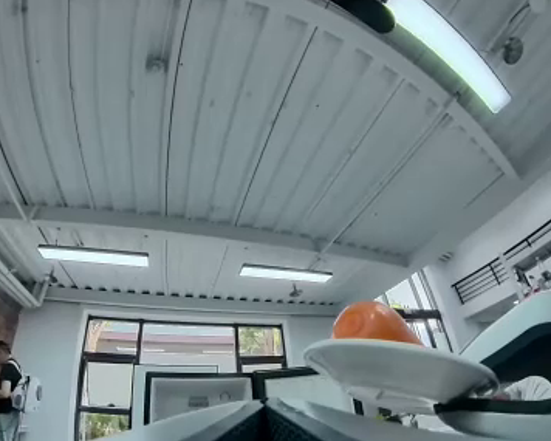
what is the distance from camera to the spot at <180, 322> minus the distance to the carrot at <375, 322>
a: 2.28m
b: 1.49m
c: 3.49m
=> c
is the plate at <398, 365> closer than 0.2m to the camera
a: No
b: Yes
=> b
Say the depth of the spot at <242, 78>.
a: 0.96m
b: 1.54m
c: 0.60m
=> b
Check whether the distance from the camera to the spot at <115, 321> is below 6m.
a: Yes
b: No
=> a
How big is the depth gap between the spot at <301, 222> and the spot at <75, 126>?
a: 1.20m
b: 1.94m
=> a
